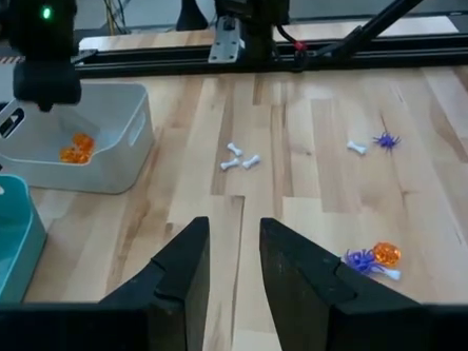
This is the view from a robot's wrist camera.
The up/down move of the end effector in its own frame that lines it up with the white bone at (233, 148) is 72mm down.
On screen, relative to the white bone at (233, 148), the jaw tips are lower.
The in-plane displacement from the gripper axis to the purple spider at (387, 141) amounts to 225mm right and 57mm down.
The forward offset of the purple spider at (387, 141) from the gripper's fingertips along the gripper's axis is 331mm.
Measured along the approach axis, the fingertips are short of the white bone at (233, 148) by 352mm.
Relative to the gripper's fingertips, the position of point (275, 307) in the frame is lower.
